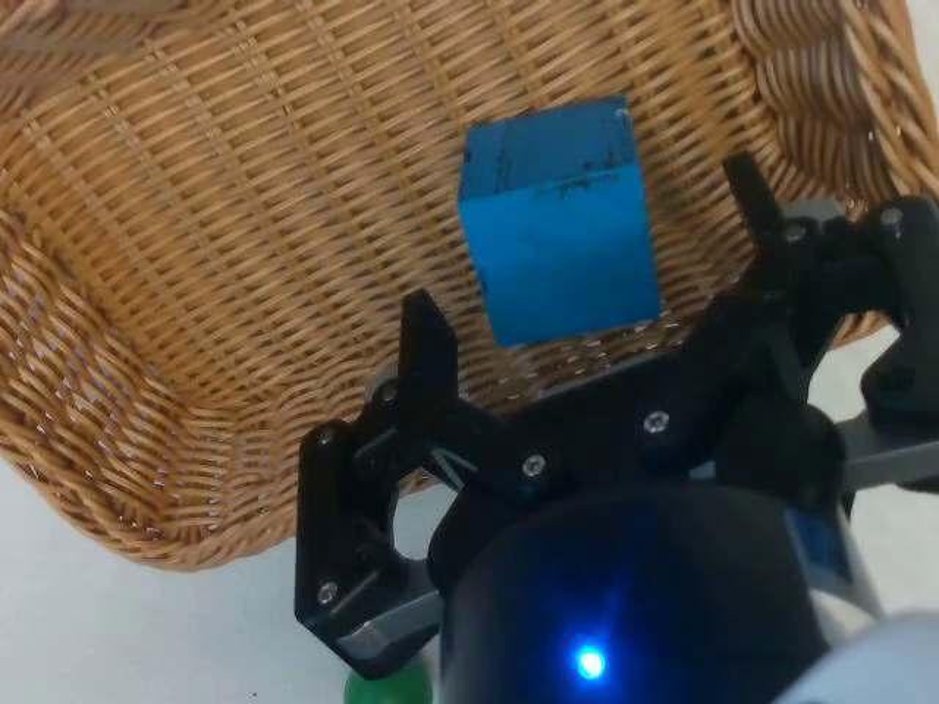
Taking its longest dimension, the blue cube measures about 7.0 centimeters.
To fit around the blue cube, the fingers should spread 4.8 centimeters.
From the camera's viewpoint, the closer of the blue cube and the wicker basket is the blue cube.
